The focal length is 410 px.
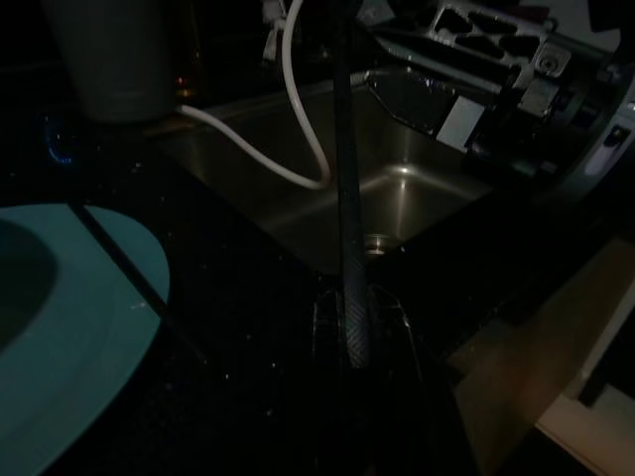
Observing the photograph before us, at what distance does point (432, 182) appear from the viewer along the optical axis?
0.683 m

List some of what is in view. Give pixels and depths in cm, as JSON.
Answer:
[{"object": "stick", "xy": [346, 217], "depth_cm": 10.7}]

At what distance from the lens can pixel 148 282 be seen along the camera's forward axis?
20.5 centimetres

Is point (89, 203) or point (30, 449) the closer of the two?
point (30, 449)

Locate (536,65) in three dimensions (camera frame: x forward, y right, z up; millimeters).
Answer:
(146, 80, 63)

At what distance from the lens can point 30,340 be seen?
0.603 ft

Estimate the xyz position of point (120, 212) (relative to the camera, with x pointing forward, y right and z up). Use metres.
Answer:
(0.273, -0.135, 0.018)

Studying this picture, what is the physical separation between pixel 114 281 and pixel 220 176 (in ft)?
0.970

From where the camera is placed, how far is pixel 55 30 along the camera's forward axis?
36.9 cm

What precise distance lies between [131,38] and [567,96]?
38.9 cm

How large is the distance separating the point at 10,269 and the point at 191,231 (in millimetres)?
97

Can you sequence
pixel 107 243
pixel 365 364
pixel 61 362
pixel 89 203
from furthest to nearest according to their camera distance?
1. pixel 89 203
2. pixel 107 243
3. pixel 61 362
4. pixel 365 364

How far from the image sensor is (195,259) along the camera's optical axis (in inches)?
9.10

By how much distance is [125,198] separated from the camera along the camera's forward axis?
0.939ft

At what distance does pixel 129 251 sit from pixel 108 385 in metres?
0.085

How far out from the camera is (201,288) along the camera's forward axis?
0.698ft

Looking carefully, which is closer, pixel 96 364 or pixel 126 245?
pixel 96 364

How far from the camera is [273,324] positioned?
19.5 centimetres
